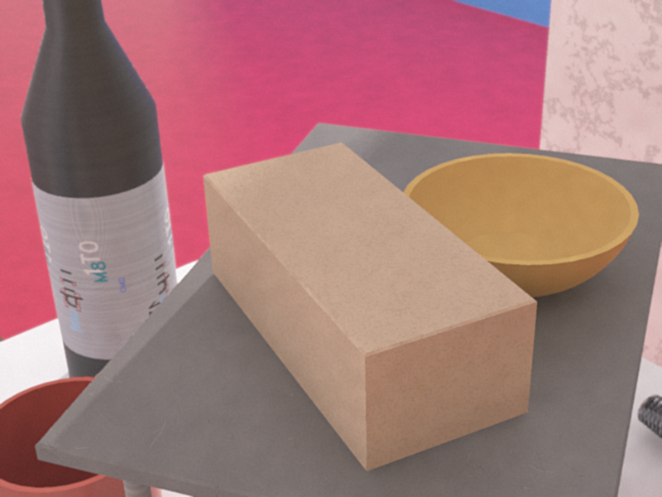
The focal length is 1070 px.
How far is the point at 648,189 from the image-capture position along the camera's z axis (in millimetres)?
515

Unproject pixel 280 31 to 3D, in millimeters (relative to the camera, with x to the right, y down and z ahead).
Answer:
(-195, -831, 4099)

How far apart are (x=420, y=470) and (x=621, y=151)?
70.6 cm

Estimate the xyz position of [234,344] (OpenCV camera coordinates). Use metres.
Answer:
(-0.037, 0.037, 0.414)

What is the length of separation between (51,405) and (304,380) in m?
0.216

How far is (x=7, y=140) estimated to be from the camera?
3.300 metres

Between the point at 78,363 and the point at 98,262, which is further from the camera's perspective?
the point at 78,363

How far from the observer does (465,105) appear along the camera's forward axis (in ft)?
11.264

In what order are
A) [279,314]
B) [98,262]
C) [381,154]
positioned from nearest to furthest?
[279,314] < [381,154] < [98,262]

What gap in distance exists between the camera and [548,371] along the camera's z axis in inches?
15.51

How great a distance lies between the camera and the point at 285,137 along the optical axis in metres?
3.263

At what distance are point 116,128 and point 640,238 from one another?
0.920ft

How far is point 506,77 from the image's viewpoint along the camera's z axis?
3.632 metres

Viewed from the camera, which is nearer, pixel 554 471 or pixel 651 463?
pixel 554 471

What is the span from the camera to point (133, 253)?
616 millimetres

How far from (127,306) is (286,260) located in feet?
0.911

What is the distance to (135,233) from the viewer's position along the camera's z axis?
0.611m
